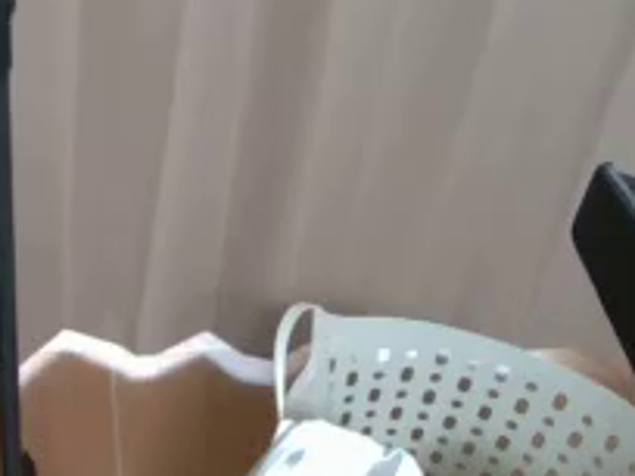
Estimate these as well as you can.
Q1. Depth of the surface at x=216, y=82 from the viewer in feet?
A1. 4.0

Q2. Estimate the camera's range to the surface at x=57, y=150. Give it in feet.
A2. 4.2

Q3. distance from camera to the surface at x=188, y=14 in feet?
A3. 3.7

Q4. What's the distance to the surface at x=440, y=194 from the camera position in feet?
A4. 4.6

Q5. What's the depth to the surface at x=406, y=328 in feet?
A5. 4.0

